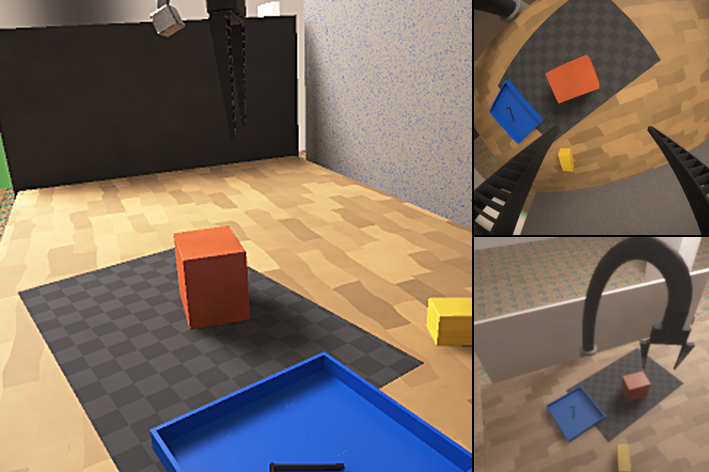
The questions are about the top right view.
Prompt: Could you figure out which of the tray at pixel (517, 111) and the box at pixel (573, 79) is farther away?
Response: The tray is farther.

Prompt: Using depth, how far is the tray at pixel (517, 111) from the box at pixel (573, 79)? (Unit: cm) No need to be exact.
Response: I'd say 27 cm.

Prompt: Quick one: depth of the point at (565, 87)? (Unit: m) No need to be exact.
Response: 0.23 m from the camera.

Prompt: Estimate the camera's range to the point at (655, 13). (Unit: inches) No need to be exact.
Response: About 8 in.

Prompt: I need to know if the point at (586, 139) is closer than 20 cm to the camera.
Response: No

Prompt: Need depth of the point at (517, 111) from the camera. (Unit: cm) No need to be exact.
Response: The point at (517, 111) sits about 36 cm away.

